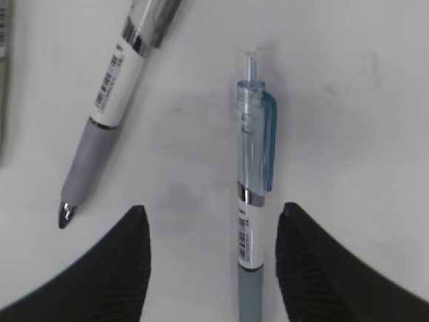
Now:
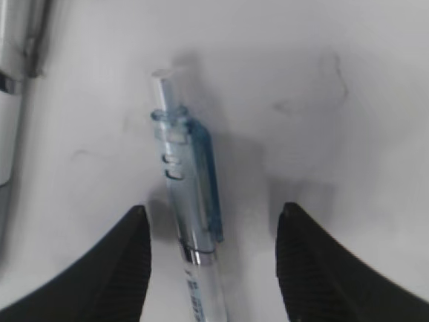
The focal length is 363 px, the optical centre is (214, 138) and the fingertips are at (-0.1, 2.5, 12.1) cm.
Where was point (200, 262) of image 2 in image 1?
[253, 202]
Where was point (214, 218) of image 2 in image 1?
[267, 171]
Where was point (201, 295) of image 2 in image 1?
[250, 232]
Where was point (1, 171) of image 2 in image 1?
[116, 115]
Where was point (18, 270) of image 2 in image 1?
[103, 203]
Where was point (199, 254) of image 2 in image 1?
[253, 196]
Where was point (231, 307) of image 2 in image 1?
[266, 250]
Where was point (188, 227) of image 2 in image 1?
[248, 172]
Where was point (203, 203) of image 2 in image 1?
[263, 156]
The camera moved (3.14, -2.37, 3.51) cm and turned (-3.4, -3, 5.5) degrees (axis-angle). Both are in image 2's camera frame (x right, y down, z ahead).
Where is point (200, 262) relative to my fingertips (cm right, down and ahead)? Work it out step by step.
Same point in image 1: (253, 202)
Lens distortion: small
With the camera's turn undone = (253, 202) rotated by (3.4, 3, -5.5) degrees = (277, 175)
Disparity in y = 175 - 262 = -87 px
Pixels from centre = 175 - 138 = 37 px
Depth = (focal length * move down - pixels from centre * move ahead) / disparity = (363 * (-2.37) - 37 * 3.51) / (-87) = (-860.31 - 129.87) / (-87) = -990.18 / (-87) = 11.4 cm
Right of the camera = (x - centre x) * depth / focal length = (200 - 214) * 11.4 / 363 = -0.4 cm
Down from the camera = (y - centre y) * depth / focal length = (262 - 138) * 11.4 / 363 = 3.9 cm
Offset = (right, down, depth) - fingertips = (-0.4, 3.9, 11.4) - (-0.1, 2.5, 12.1) = (-0.3, 1.4, -0.7) cm
Is that point where the fingertips would close? yes
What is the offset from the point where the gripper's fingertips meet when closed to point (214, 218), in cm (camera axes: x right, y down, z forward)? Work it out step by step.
Same point in image 1: (267, 171)
Lens distortion: small
With the camera's turn undone = (267, 171) rotated by (3.4, 3, -5.5) degrees = (288, 143)
Disparity in y = 143 - 218 = -75 px
Pixels from centre = 143 - 138 = 5 px
Depth = (focal length * move down - pixels from centre * move ahead) / disparity = (363 * (-2.37) - 5 * 3.51) / (-75) = (-860.31 - 17.55) / (-75) = -877.86 / (-75) = 11.7 cm
Right of the camera = (x - centre x) * depth / focal length = (214 - 214) * 11.7 / 363 = 0.0 cm
Down from the camera = (y - centre y) * depth / focal length = (218 - 138) * 11.7 / 363 = 2.6 cm
Offset = (right, down, depth) - fingertips = (0.0, 2.6, 11.7) - (-0.1, 2.5, 12.1) = (0.1, 0.1, -0.4) cm
Is that point where the fingertips would close? yes
